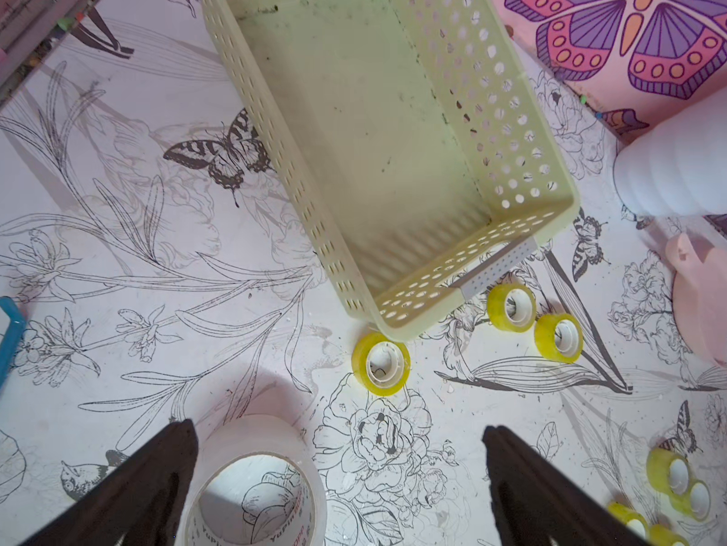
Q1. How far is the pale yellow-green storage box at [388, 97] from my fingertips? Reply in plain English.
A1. 30.7 centimeters from the fingertips.

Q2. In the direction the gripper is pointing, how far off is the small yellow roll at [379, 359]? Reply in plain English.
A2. 14.8 centimeters ahead.

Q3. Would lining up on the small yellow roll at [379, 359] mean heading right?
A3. Yep

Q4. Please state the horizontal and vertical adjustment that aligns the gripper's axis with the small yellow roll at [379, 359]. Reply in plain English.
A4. Shift 3.5 centimeters to the right and 10.4 centimeters down.

